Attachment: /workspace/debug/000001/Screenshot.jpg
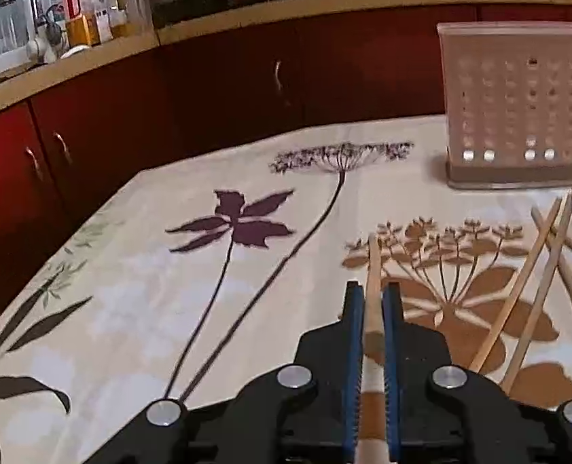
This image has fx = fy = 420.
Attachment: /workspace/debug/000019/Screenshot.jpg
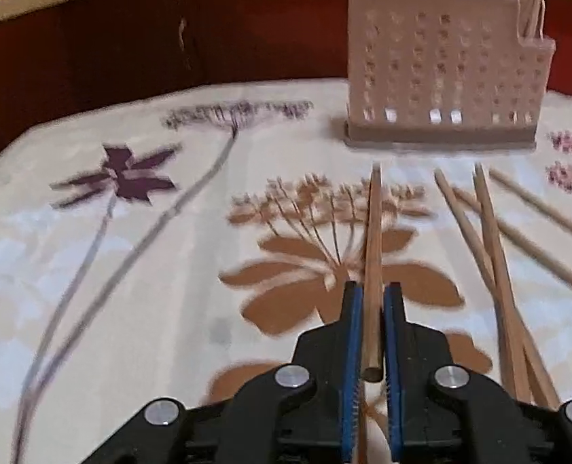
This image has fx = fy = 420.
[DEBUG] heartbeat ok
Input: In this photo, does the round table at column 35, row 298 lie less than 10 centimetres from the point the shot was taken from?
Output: no
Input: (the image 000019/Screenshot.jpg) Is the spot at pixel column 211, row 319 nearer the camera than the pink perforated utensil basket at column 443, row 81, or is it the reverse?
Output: Should be the spot at pixel column 211, row 319.
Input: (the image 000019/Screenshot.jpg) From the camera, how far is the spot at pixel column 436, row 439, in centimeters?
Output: Roughly 6.6 centimetres.
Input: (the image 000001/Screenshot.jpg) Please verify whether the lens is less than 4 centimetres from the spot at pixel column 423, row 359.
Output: no
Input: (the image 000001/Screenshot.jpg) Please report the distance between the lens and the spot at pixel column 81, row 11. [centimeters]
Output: The spot at pixel column 81, row 11 sits about 105.4 centimetres away.
